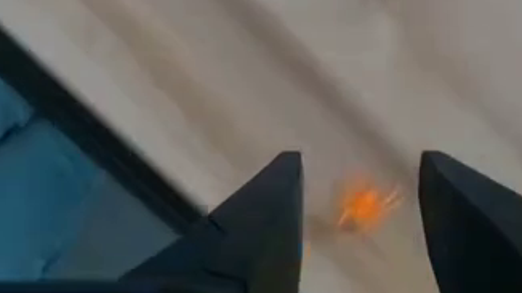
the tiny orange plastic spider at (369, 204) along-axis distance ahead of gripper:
123mm.
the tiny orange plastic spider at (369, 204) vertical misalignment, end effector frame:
Down by 89mm.
